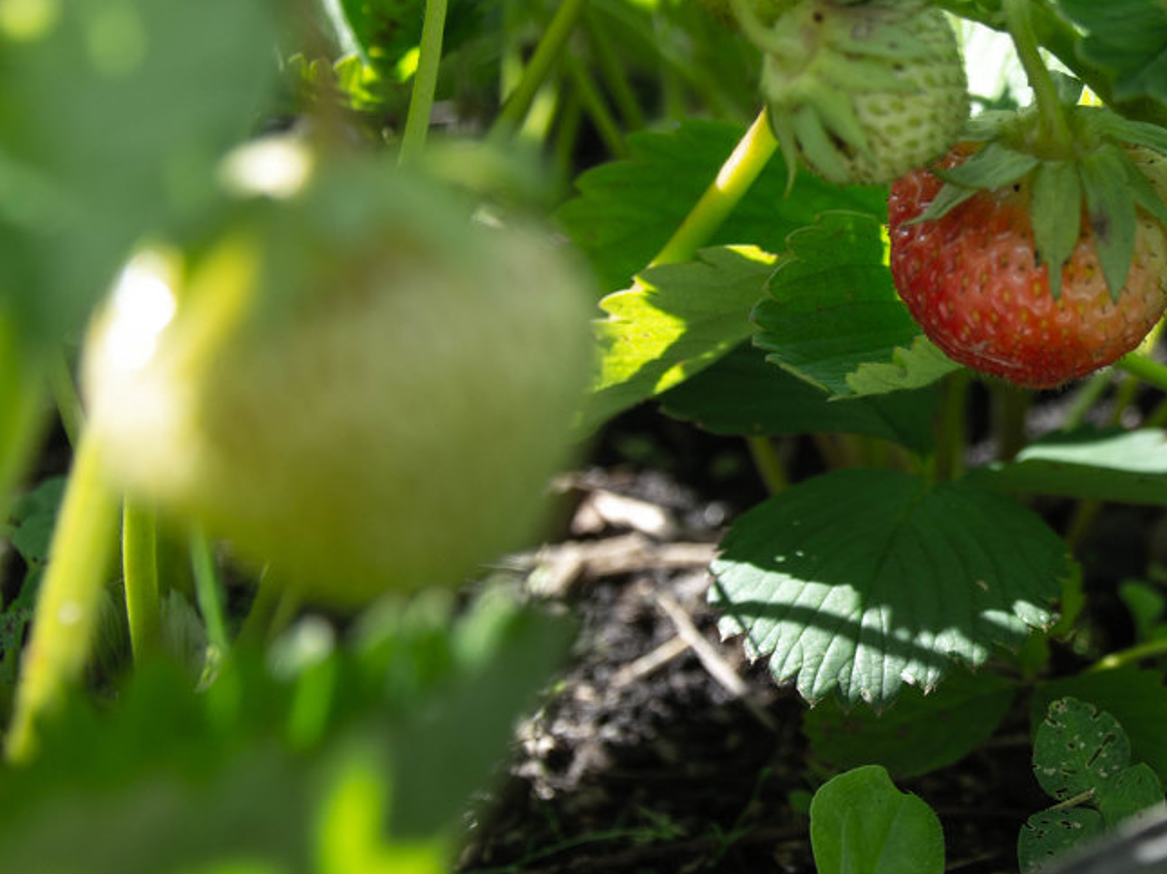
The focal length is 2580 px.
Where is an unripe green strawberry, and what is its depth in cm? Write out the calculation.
Location: (344, 377)
Opposite edges: (84, 380), (587, 377)
Span in the image = sqrt((587 - 84)^2 + (380 - 377)^2) = 503 px
Actual span: about 2.8 cm
Distance = focal length * actual span / span in the image = 2580 * 2.8 / 503 = 14.4 cm
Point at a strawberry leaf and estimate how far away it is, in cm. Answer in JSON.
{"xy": [69, 107], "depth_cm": 13.5}
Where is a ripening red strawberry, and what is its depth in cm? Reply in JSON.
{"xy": [1015, 275], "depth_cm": 22.7}
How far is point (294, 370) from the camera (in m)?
0.14
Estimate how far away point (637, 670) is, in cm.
32.3
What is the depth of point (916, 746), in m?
0.28
